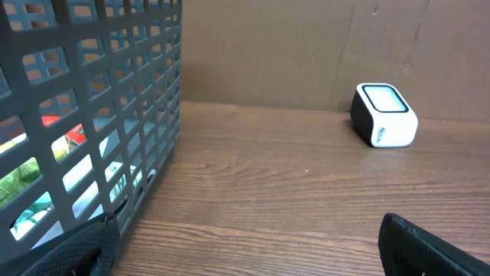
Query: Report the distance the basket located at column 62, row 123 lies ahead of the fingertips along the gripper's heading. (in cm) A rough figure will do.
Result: About 5 centimeters along the axis.
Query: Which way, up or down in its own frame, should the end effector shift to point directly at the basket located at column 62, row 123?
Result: It's up.
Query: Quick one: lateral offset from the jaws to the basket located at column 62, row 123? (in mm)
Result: Around 98 millimeters to the left.
